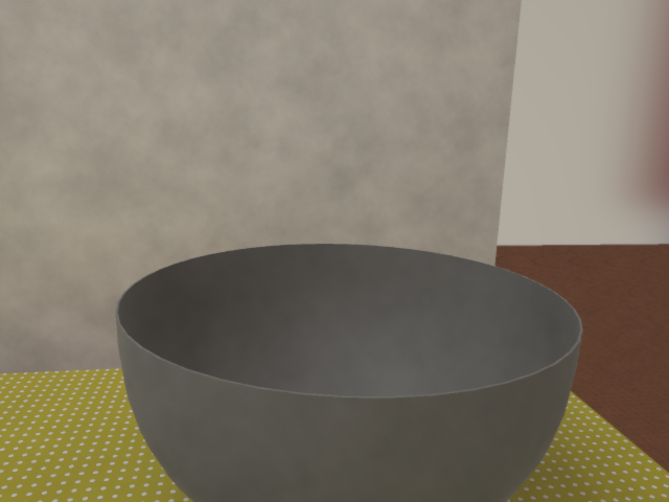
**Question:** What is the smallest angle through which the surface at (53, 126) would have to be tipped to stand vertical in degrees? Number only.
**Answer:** 0

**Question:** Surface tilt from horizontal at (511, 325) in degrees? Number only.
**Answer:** 83

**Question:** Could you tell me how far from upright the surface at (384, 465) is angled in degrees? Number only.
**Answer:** 6

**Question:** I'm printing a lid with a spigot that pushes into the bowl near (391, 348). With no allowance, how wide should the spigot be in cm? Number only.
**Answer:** 23.8

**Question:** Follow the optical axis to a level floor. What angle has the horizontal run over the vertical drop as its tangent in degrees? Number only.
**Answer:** 76

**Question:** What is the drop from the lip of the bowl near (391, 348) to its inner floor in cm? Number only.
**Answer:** 12.3

